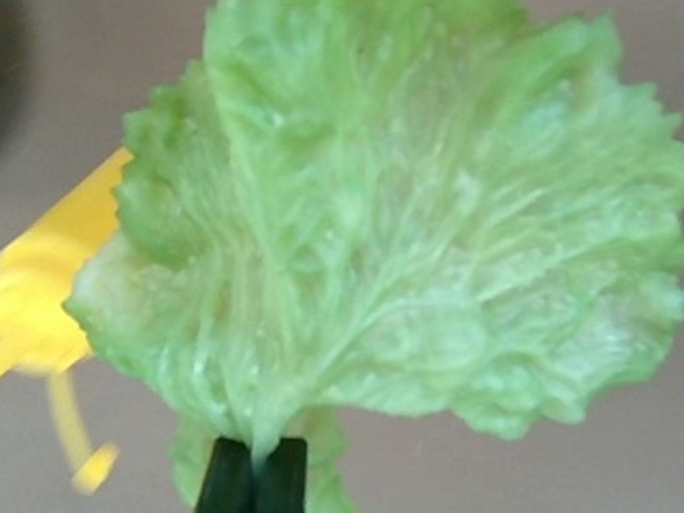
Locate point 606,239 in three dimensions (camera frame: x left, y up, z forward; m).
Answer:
(-0.044, 0.003, 0.138)

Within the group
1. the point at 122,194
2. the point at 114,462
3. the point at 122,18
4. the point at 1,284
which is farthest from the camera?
the point at 114,462

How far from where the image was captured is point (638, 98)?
131 millimetres

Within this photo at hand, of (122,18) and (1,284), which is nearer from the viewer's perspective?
(1,284)

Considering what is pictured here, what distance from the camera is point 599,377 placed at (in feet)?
0.486

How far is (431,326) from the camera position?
141 millimetres

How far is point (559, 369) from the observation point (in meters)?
0.147

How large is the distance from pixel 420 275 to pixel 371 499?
37.1 cm

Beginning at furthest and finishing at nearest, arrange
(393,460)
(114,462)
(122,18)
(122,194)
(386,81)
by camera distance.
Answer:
(114,462) → (393,460) → (122,18) → (122,194) → (386,81)

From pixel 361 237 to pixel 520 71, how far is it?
0.120 ft

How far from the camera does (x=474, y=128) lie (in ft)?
0.432

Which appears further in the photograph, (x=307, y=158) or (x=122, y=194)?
(x=122, y=194)

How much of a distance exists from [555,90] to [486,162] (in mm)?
16

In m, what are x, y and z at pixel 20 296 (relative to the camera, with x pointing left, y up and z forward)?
(0.120, -0.015, 0.306)

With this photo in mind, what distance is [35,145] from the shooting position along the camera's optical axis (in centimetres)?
40.6

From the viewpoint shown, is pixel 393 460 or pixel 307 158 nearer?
pixel 307 158

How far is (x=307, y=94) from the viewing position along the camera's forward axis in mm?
128

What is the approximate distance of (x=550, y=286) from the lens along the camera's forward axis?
14.2cm

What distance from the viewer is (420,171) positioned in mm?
133

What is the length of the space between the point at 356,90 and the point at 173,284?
0.052 m

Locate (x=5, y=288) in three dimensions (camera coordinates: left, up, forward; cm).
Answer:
(12.6, -1.2, 30.7)

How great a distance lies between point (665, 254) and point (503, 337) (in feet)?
0.100

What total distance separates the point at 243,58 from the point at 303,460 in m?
0.072
